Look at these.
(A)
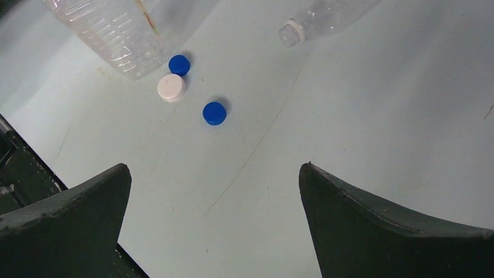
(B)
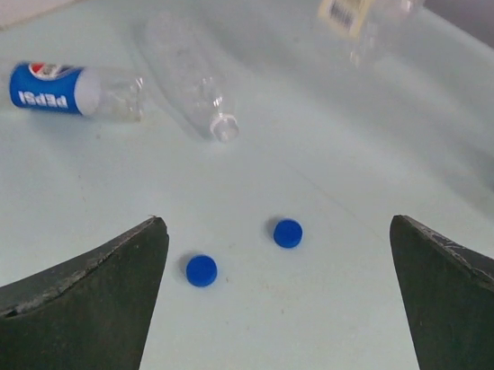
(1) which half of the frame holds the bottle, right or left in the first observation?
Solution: left
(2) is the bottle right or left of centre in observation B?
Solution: left
